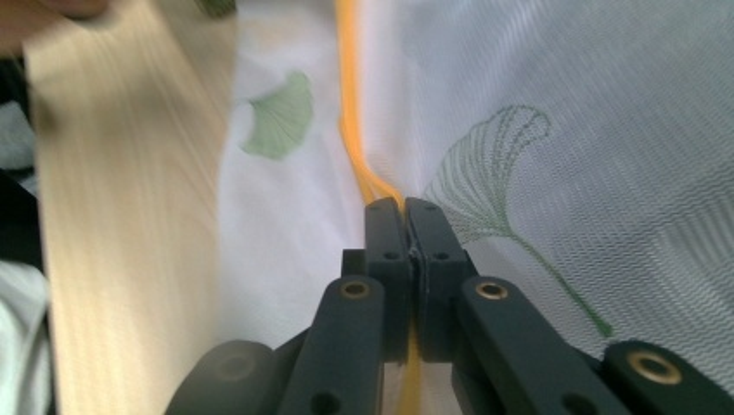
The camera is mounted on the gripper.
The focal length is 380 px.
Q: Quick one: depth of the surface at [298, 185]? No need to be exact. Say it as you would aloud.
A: eighteen centimetres
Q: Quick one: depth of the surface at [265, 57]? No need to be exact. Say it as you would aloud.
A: twenty-three centimetres
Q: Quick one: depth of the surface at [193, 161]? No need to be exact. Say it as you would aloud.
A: twenty centimetres
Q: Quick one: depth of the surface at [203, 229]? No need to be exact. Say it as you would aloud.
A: eighteen centimetres
